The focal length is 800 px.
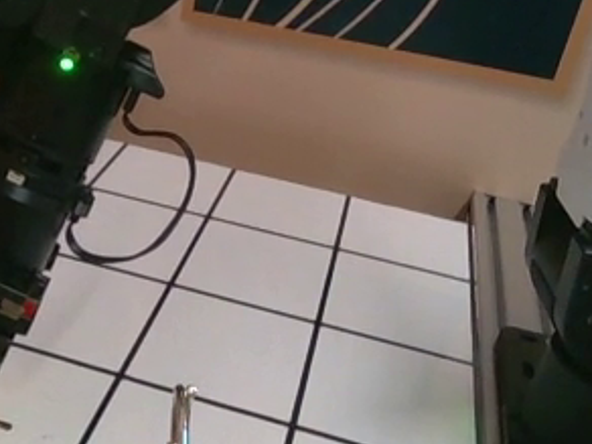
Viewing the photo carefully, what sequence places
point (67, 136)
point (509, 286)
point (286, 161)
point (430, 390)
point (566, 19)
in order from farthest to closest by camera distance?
point (286, 161), point (566, 19), point (509, 286), point (430, 390), point (67, 136)

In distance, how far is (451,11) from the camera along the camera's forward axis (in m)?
0.68

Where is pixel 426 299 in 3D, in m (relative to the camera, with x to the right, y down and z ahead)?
(0.088, 0.054, 0.581)

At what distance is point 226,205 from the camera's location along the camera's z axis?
64.0cm

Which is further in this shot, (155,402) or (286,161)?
(286,161)

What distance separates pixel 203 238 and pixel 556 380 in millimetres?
267

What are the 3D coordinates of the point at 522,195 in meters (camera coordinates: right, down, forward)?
(0.194, -0.023, 0.744)

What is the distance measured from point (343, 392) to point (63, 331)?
0.554ft

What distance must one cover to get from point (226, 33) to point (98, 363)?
0.37 meters

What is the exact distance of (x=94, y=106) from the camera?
311mm

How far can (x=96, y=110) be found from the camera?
12.35 inches

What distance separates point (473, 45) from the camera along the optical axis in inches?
27.25

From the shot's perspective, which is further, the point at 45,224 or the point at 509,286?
the point at 509,286

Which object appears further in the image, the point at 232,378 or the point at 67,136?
the point at 232,378

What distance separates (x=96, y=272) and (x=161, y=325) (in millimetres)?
68

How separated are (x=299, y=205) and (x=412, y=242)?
93 mm

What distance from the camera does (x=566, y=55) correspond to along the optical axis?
0.69 meters

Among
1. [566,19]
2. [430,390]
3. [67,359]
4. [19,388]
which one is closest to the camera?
[19,388]

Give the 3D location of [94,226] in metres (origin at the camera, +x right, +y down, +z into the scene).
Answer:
(-0.149, 0.003, 0.577)

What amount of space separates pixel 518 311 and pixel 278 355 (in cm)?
18.9

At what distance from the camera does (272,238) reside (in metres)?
0.61

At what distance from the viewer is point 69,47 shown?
292 millimetres

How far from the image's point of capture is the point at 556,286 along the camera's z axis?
15.89 inches
